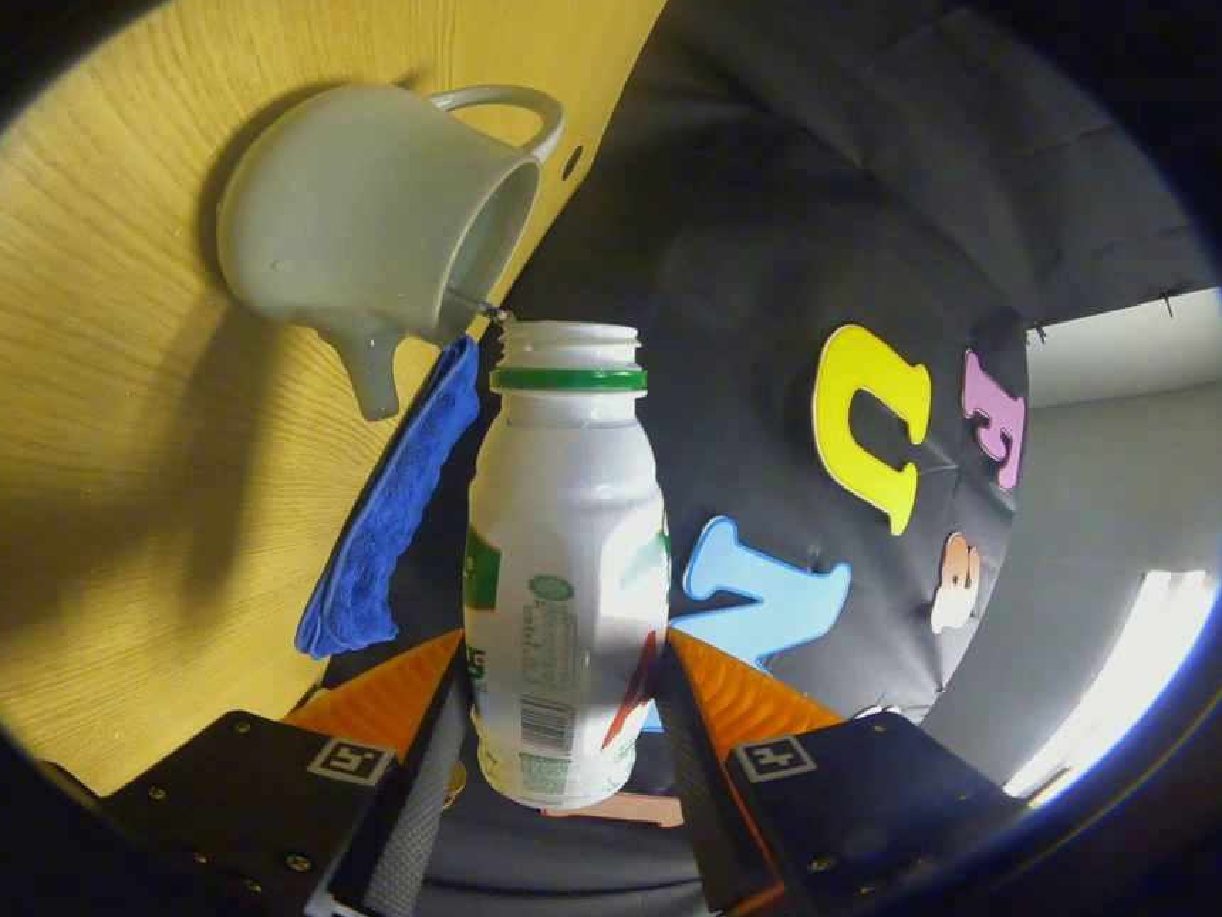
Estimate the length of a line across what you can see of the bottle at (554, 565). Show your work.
Physical size ≈ 4.8 cm
Opposite edges: (463, 565), (669, 565)
Apparent size = 669 - 463 = 206 px
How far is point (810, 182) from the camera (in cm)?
62.4
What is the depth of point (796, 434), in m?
0.55
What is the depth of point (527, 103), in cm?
9.7
